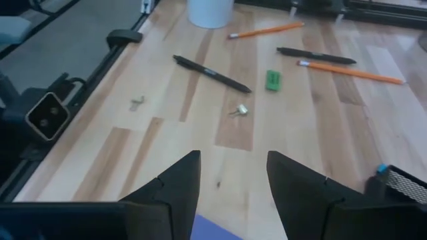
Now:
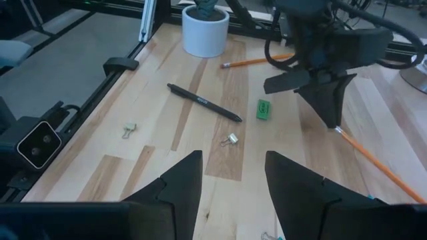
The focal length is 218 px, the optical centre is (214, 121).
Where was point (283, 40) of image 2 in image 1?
[293, 8]
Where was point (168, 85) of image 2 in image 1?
[174, 56]
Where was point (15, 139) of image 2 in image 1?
[22, 110]
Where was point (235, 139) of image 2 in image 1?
[244, 110]
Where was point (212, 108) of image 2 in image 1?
[220, 79]
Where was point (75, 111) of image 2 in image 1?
[81, 84]
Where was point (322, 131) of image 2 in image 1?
[334, 102]
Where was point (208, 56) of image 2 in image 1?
[214, 27]
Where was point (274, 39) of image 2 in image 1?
[283, 8]
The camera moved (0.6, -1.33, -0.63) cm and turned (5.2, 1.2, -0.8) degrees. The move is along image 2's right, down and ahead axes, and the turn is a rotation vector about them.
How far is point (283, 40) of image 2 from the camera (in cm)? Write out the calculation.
In image 1: (293, 8)
Lens distortion: small
With the camera's turn undone = (293, 8) rotated by (-5.2, -1.2, 0.8) degrees = (286, 34)
Parallax in y = 34 - 40 = -6 px, too small to triangulate
Estimated depth ≈ 52.3 cm
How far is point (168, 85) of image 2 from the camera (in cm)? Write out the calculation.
In image 1: (174, 56)
Lens distortion: small
With the camera's turn undone = (174, 56) rotated by (-5.2, -1.2, 0.8) degrees = (171, 76)
Parallax in y = 76 - 85 = -9 px, too small to triangulate
Estimated depth ≈ 37.6 cm
